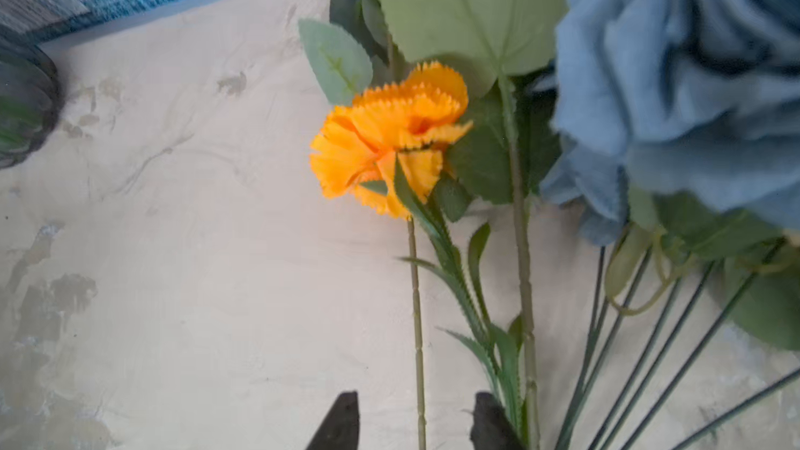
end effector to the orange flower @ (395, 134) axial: 5.4 cm
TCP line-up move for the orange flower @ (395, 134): Left 0.5 cm; up 5.6 cm
